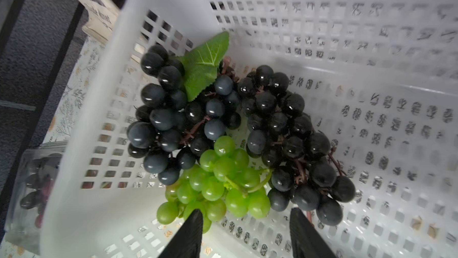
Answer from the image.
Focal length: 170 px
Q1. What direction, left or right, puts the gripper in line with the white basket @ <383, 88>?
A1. right

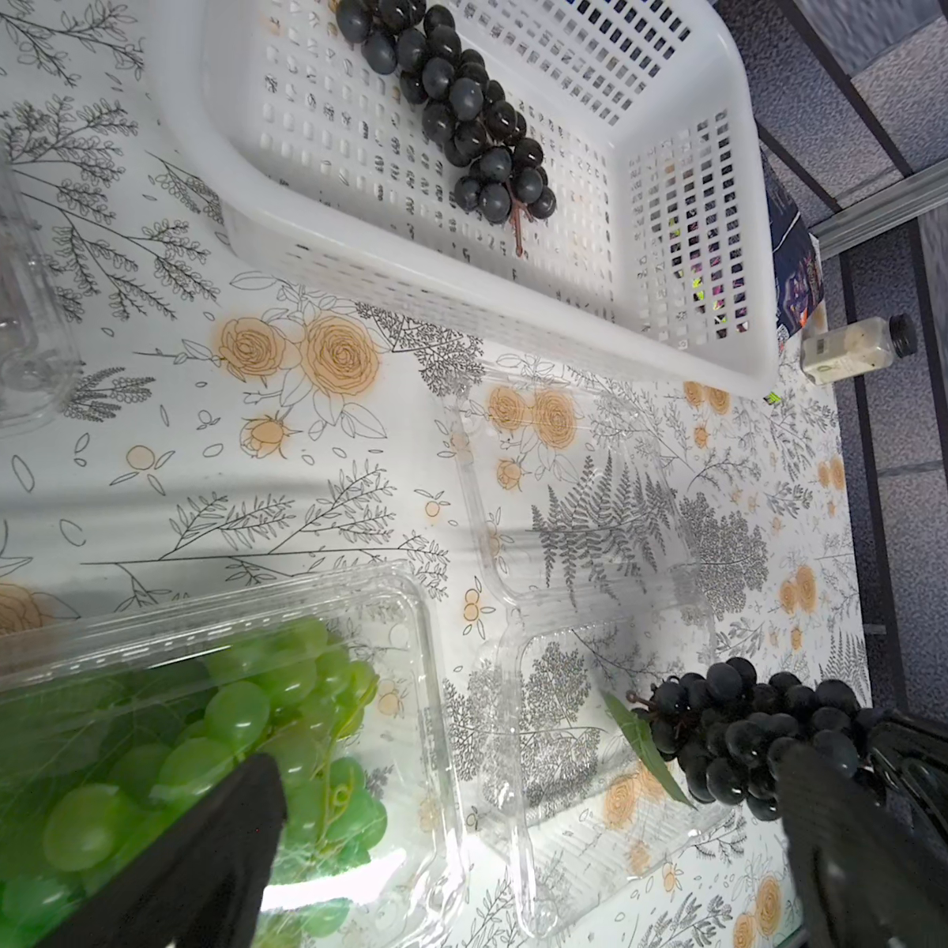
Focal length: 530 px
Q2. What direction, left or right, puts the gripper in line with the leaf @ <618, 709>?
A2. right

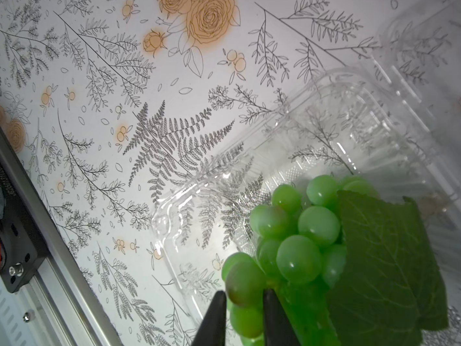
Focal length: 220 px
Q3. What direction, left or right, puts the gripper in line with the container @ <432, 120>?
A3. right

